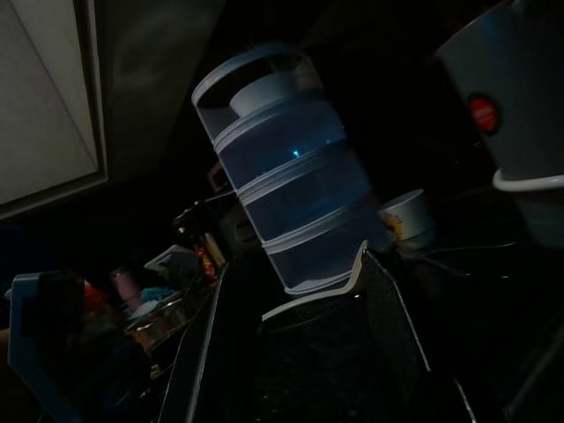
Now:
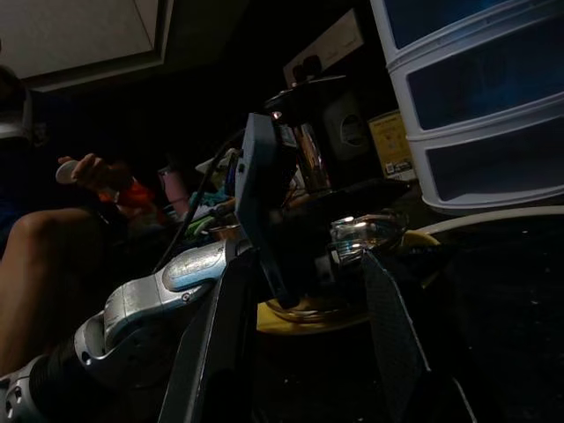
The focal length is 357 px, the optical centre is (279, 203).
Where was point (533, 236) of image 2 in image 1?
[316, 315]
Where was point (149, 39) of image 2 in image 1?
[94, 162]
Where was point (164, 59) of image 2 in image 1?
[108, 177]
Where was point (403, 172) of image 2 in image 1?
hidden
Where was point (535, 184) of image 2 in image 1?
[338, 272]
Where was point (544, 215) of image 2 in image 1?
[328, 298]
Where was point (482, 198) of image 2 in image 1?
[310, 285]
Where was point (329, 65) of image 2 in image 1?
hidden
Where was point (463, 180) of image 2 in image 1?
[299, 272]
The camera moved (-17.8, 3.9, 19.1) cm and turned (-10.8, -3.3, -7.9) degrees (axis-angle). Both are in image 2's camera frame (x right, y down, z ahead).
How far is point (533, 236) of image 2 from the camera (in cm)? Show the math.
Same point in image 1: (316, 315)
Lens distortion: small
Corrected for the turn = (316, 315) rotated by (10.8, 3.3, 7.9) degrees = (324, 250)
Parallax in x = 324 − 533 = -209 px
Pixels from centre = 324 − 279 = 45 px
Depth = (focal length × move right − pixels from centre × move ahead) ÷ parallax = (357 × (-17.8) − 45 × 19.1) ÷ (-209) = (-6354.6 − 859.5) ÷ (-209) = -7214.1 ÷ (-209) = 34.5 cm
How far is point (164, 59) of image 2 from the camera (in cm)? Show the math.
Same point in image 1: (108, 177)
Lens distortion: small
Corrected for the turn = (108, 177) rotated by (10.8, 3.3, 7.9) degrees = (137, 87)
Parallax in y = 87 − 59 = 28 px
Pixels from centre = 87 − 203 = -116 px
Depth = (focal length × move down − pixels from centre × move ahead) ÷ parallax = (357 × 3.9 − (-116) × 19.1) ÷ 28 = (1392.3 − (-2215.6)) ÷ 28 = 3607.9 ÷ 28 = 128.9 cm
